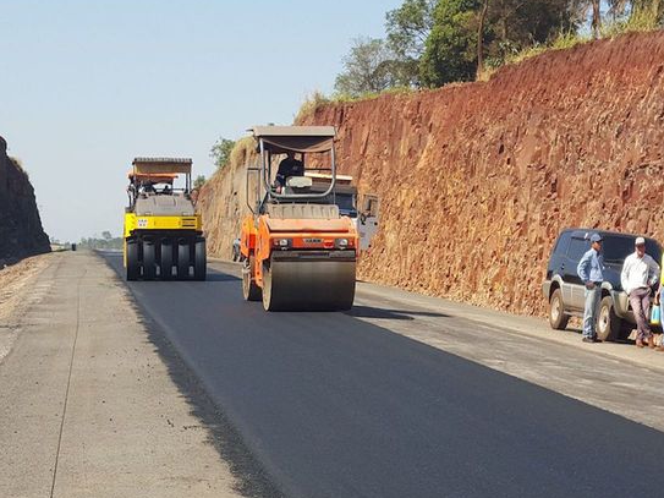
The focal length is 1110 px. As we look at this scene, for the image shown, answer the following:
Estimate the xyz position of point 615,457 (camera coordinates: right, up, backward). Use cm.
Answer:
(248, -182, -970)

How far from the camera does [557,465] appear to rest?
9304 mm

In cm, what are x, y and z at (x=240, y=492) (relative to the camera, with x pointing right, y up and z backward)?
(-68, -180, -826)

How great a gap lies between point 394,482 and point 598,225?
20235mm

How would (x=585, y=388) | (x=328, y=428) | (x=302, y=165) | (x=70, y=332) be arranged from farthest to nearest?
(x=302, y=165) → (x=70, y=332) → (x=585, y=388) → (x=328, y=428)

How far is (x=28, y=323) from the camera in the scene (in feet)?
70.4

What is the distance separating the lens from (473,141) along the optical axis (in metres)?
38.9

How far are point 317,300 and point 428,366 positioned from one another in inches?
301

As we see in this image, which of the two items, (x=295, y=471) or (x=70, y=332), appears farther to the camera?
(x=70, y=332)

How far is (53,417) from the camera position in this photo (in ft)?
37.3

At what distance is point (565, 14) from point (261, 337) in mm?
33458

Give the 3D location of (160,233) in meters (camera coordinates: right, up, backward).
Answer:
(-5.36, 0.50, -34.91)

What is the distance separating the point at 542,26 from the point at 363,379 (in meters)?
37.8

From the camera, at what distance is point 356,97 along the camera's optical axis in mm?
59336

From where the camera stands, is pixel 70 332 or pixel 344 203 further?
pixel 344 203

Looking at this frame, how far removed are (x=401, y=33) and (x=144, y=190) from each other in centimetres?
3515

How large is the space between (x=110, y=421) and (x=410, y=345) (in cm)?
733

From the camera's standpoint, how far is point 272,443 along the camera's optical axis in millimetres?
10007

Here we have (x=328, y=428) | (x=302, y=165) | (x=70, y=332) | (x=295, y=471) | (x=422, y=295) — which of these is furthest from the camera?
(x=422, y=295)

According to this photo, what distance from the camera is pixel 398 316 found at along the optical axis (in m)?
23.7

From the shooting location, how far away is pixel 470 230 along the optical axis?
36.8 metres

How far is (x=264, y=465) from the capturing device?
9.14 metres

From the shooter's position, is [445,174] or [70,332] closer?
[70,332]
